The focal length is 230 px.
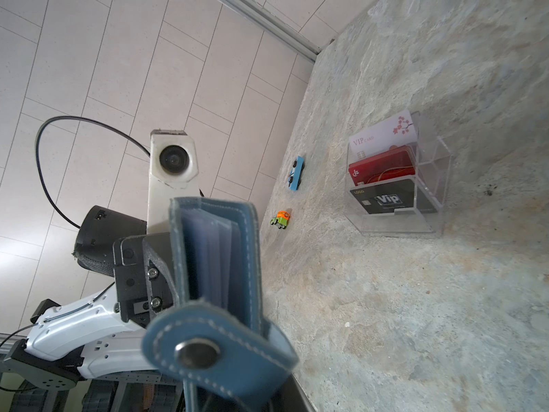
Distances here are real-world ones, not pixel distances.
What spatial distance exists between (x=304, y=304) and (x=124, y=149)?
607mm

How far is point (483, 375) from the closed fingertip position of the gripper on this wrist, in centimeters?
22.9

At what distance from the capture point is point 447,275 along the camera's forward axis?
253 millimetres

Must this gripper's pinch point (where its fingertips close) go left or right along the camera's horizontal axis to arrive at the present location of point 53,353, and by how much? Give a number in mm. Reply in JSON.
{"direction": "left", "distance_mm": 311}

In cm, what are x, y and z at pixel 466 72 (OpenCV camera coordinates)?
(22.8, -14.9, 31.7)

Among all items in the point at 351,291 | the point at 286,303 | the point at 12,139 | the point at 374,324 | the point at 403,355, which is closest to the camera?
the point at 403,355

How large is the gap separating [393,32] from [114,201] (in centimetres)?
74.2

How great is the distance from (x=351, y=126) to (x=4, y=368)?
66.0 cm

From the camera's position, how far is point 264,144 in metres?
0.770

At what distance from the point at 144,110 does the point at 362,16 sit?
0.588m

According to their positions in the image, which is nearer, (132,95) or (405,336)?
(405,336)

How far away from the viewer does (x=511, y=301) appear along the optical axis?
20.8cm

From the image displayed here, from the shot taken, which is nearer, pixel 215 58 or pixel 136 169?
pixel 136 169

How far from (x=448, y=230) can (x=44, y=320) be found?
53.2 centimetres

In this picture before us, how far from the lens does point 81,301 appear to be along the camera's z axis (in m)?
0.293

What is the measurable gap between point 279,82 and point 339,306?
2.179 feet

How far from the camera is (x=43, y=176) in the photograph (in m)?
0.555

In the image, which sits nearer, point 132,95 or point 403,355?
point 403,355

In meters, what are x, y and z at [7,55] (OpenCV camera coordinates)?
(-0.643, -0.342, 0.516)

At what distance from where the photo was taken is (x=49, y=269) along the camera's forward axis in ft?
1.868

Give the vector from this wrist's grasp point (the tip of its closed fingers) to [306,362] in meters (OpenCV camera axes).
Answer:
(0.063, 0.186, 0.284)

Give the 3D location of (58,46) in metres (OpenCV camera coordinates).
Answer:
(-0.544, -0.375, 0.552)

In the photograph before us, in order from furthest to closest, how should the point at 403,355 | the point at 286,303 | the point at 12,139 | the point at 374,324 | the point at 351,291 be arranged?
the point at 12,139 > the point at 286,303 > the point at 351,291 > the point at 374,324 > the point at 403,355

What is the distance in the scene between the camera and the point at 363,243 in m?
0.359

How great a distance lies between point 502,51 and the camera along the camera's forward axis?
0.957 ft

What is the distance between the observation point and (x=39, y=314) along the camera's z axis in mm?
303

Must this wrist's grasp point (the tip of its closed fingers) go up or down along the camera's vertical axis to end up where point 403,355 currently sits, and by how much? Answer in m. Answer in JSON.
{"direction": "down", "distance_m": 0.097}
